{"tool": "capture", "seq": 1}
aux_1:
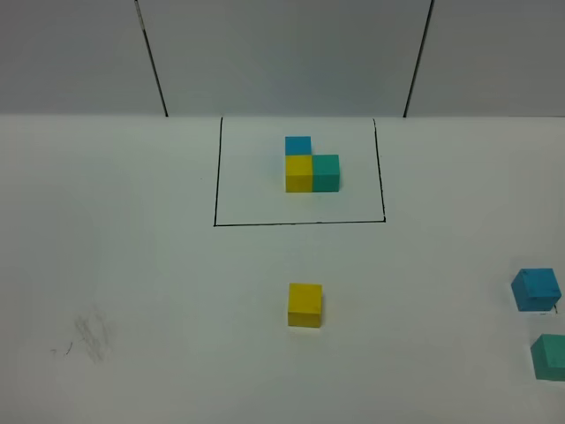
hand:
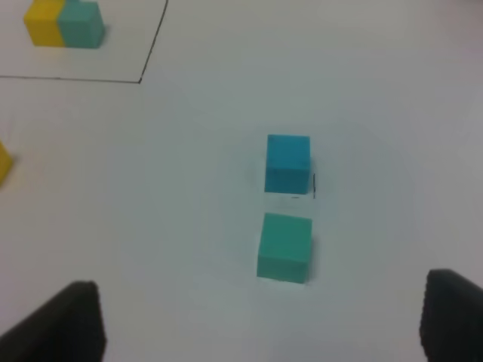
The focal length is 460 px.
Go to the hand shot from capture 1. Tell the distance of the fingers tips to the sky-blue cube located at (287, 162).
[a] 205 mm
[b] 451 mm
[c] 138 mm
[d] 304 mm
[d] 304 mm
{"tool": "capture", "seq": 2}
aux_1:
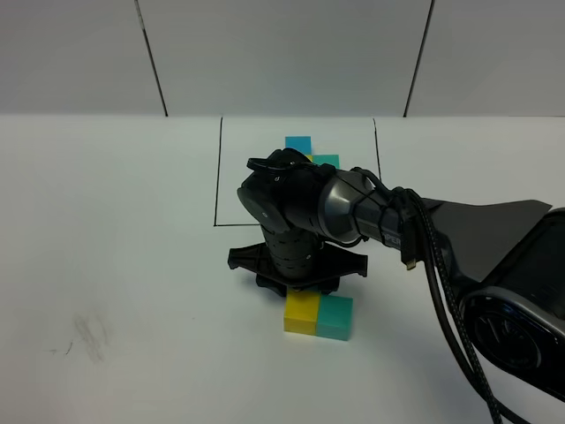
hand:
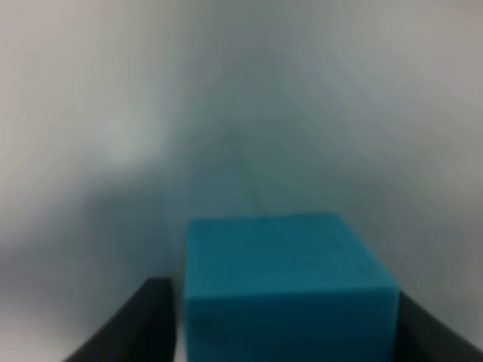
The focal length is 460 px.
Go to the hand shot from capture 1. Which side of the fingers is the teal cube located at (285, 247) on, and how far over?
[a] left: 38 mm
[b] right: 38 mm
[b] right: 38 mm
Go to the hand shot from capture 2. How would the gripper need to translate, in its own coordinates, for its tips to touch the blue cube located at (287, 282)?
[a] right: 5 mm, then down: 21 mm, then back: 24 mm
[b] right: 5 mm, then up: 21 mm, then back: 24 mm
[b] right: 5 mm, then up: 21 mm, then back: 24 mm
